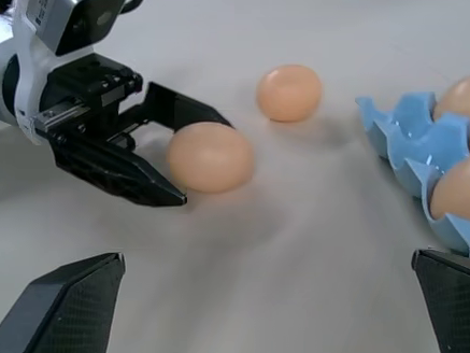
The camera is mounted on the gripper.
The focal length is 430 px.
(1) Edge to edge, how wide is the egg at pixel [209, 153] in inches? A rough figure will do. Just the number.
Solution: 2
